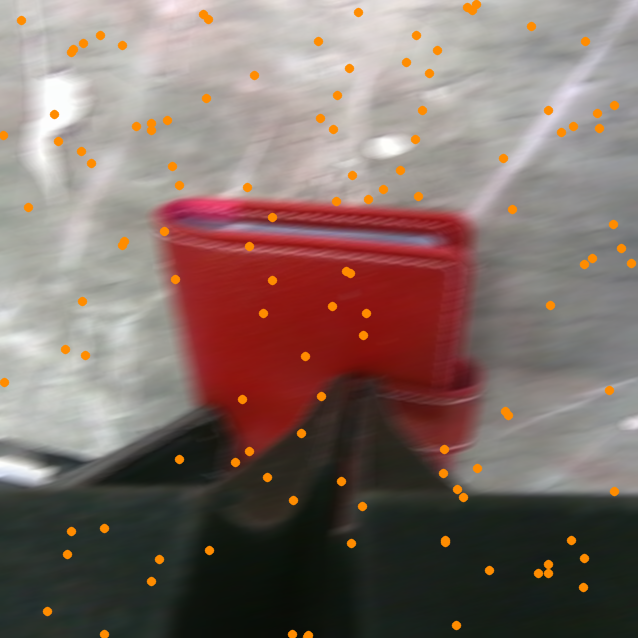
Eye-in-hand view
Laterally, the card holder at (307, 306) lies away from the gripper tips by 11 mm to the left.
